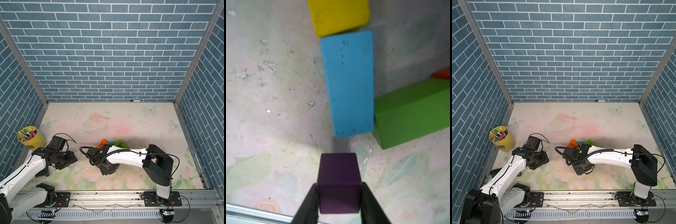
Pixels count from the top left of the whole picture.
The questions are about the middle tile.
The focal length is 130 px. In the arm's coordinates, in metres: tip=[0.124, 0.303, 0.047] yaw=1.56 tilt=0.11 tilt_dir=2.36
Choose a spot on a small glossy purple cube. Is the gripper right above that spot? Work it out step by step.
Small glossy purple cube: pixel (337, 172)
Spot straight below the gripper: (336, 186)
Offset right in the image: about 0.001 m
Offset up in the image: about 0.014 m
Image right, in the arm's axes = (cos(yaw), sin(yaw)) = (cos(1.56), sin(1.56)) = (0.011, 1.000)
Image up, in the arm's axes = (-sin(yaw), cos(yaw)) = (-1.000, 0.011)
Move = offset right * image right + offset up * image up = 0.001 * (0.011, 1.000) + 0.014 * (-1.000, 0.011) = (-0.014, 0.001) m
New position = tip + move = (0.124, 0.303) + (-0.014, 0.001) = (0.110, 0.304) m
Distance to move = sqrt((-0.014)^2 + 0.001^2) = 0.014 m
Lined up (within 0.02 m)? 0.014 < 0.02, so yes
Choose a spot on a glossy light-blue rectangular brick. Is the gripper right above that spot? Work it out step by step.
Glossy light-blue rectangular brick: pixel (349, 83)
Spot straight below the gripper: (336, 186)
Offset right in the image: about 0.007 m
Offset up in the image: about 0.071 m
Image right, in the arm's axes = (cos(yaw), sin(yaw)) = (cos(1.56), sin(1.56)) = (0.011, 1.000)
Image up, in the arm's axes = (-sin(yaw), cos(yaw)) = (-1.000, 0.011)
Move = offset right * image right + offset up * image up = 0.007 * (0.011, 1.000) + 0.071 * (-1.000, 0.011) = (-0.071, 0.008) m
New position = tip + move = (0.124, 0.303) + (-0.071, 0.008) = (0.053, 0.311) m
Distance to move = sqrt((-0.071)^2 + 0.008^2) = 0.071 m
Lined up (within 0.02 m)? 0.071 >= 0.02, so no
